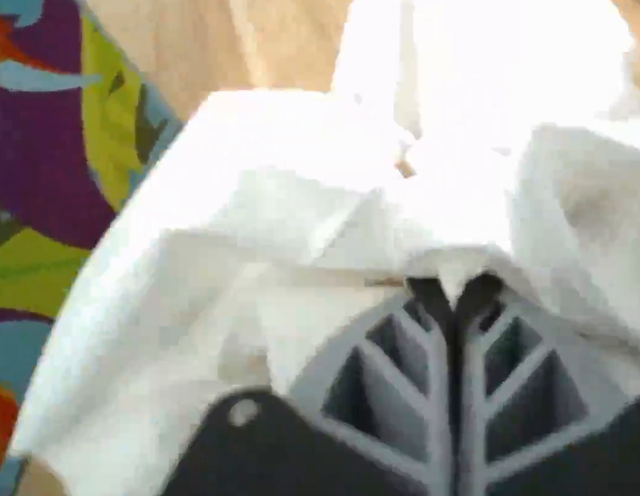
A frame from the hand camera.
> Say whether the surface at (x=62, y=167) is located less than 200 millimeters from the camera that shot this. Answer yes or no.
yes
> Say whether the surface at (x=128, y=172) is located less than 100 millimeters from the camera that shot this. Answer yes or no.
no
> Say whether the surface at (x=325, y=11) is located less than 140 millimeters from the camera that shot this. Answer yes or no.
no
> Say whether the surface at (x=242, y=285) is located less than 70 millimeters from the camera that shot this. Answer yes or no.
no
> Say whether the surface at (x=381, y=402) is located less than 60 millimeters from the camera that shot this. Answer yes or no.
no
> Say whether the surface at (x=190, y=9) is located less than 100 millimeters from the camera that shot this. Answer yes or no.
no
